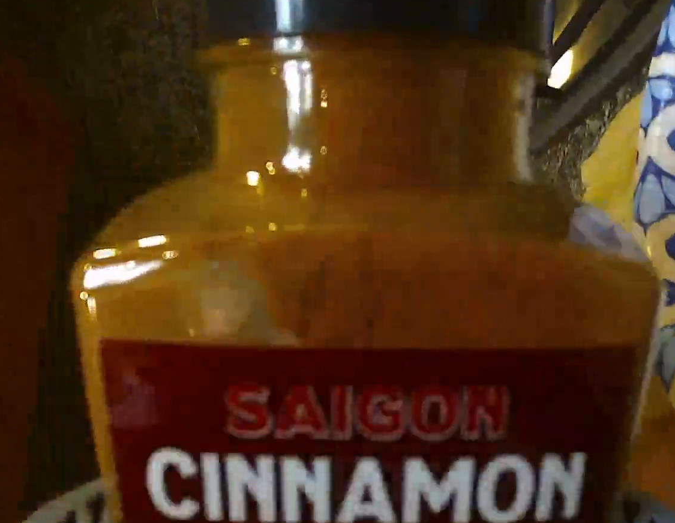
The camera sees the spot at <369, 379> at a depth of sixty-eight millimetres.
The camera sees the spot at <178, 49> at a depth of six hundred eleven millimetres.
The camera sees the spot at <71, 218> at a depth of five hundred ninety-six millimetres.
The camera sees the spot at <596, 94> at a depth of three hundred seventy-five millimetres.
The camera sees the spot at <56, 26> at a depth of six hundred twenty-two millimetres.
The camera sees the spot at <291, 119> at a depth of seventy-five millimetres.
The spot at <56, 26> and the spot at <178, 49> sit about one hundred forty-four millimetres from each other.
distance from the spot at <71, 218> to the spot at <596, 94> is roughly five hundred millimetres
